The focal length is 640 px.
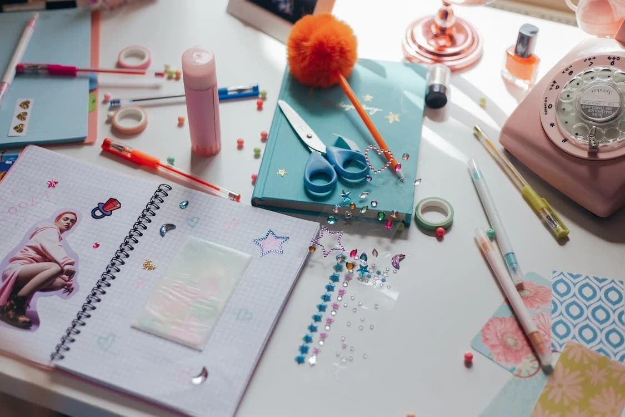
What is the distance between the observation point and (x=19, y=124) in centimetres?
92

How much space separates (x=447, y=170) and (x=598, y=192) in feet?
0.64

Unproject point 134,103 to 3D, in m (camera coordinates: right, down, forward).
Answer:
(-0.27, -0.16, 0.97)

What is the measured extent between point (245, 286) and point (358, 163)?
0.79ft

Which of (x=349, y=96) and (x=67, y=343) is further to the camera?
(x=349, y=96)

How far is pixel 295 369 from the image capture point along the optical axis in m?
0.71

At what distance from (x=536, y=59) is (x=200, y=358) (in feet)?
2.20

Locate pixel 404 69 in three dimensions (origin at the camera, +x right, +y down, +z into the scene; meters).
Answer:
(0.15, -0.22, 1.01)

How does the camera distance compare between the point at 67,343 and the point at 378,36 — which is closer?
the point at 67,343

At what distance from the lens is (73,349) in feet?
2.30

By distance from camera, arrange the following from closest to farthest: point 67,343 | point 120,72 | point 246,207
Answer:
point 67,343 < point 246,207 < point 120,72

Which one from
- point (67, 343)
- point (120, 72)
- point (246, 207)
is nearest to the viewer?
point (67, 343)

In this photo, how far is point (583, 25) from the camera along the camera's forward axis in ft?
3.05

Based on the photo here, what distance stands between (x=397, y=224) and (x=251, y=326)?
238 millimetres

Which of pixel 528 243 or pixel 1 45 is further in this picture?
pixel 1 45

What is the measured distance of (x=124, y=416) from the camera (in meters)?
0.67

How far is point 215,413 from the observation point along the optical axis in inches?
26.0

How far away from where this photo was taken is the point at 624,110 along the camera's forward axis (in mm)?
828

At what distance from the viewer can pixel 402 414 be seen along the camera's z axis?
677 mm

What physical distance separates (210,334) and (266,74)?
47 centimetres

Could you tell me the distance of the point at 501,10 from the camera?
3.74 feet

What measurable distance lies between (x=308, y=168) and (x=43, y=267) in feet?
1.15

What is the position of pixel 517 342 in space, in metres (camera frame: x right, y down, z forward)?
(0.23, 0.15, 0.73)
